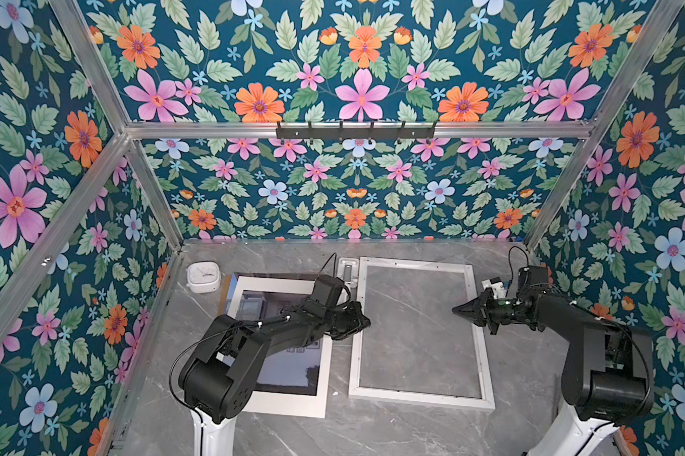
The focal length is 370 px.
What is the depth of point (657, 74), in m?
0.785
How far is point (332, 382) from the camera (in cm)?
92.0
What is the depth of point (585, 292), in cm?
100.8
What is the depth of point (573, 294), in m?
1.060
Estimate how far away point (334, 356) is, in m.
0.962
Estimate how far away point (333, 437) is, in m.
0.842
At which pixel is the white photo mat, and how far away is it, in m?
(308, 406), 0.901 m
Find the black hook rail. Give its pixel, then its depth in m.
(310, 133), 0.938 m
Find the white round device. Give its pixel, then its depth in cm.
(203, 276), 108.9 cm
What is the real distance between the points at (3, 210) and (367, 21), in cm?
76.6
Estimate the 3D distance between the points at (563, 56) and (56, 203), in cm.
112.5
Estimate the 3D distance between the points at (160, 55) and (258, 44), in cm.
22.2
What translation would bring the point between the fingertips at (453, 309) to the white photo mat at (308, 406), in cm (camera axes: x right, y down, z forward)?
-36.5, 23.1, -4.7
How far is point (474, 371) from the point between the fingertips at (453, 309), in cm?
16.2
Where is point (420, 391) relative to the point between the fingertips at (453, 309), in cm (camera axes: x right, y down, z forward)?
-9.2, 19.9, -3.3
